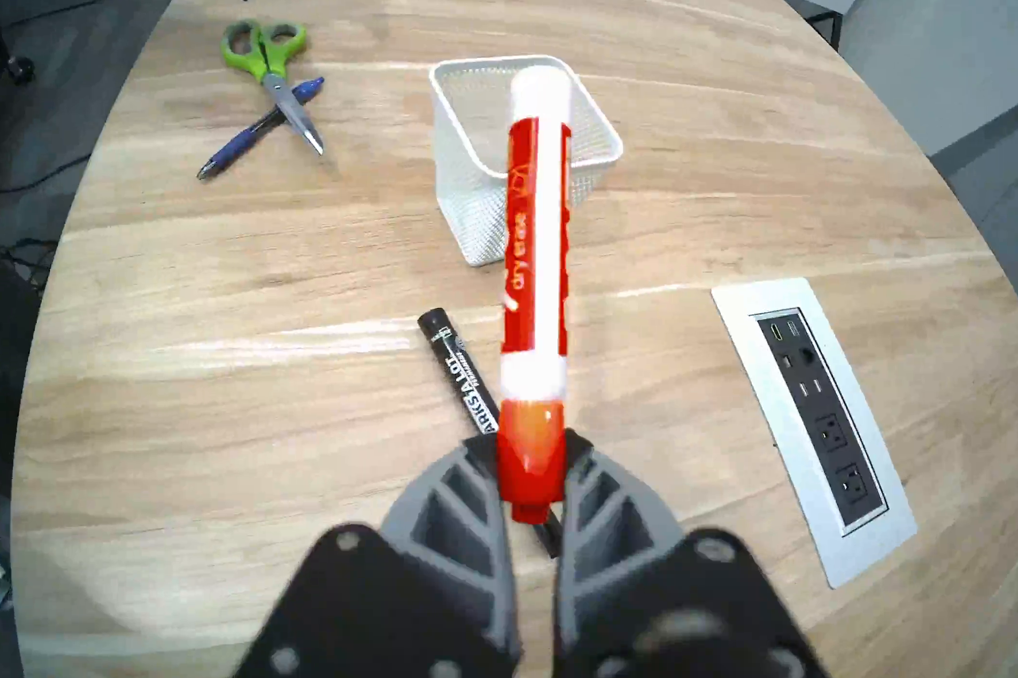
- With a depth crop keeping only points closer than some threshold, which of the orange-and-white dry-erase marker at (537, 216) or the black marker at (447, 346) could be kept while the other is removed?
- the orange-and-white dry-erase marker
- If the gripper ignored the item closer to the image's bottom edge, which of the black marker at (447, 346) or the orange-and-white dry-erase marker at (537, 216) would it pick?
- the orange-and-white dry-erase marker
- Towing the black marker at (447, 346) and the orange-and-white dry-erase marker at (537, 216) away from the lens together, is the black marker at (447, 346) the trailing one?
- no
